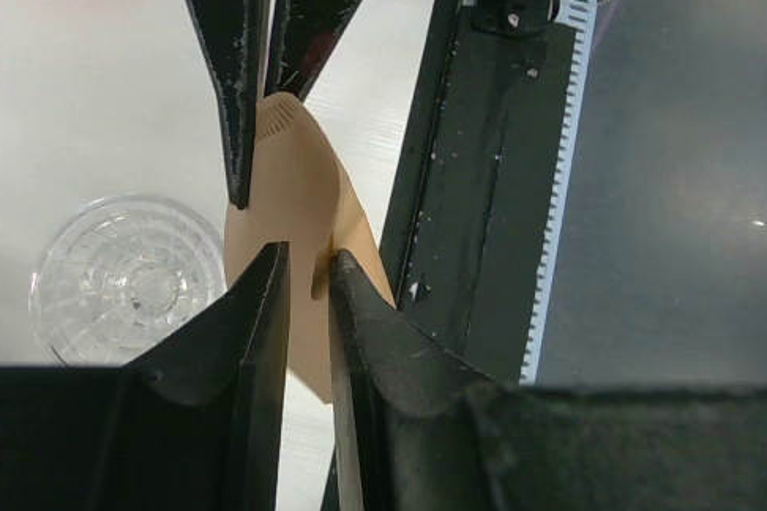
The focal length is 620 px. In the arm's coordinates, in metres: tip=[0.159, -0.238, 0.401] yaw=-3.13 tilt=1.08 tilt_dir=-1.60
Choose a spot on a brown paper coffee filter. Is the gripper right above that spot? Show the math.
Brown paper coffee filter: pixel (302, 204)
Spot straight below the gripper: (303, 267)
Error right in the image ≈ -0.001 m
Error up in the image ≈ 0.015 m
Image right, in the arm's axes = (cos(yaw), sin(yaw)) = (cos(-3.13), sin(-3.13)) = (-1.000, -0.012)
Image up, in the arm's axes = (-sin(yaw), cos(yaw)) = (0.012, -1.000)
Move = error right × image right + error up × image up = -0.001 × (-1.000, -0.012) + 0.015 × (0.012, -1.000) = (0.001, -0.015) m
New position = tip + move = (0.159, -0.238) + (0.001, -0.015) = (0.160, -0.253) m
Distance to move = √(0.001² + (-0.015)²) = 0.015 m
Lined up (within 0.02 m)? 0.015 < 0.02, so yes
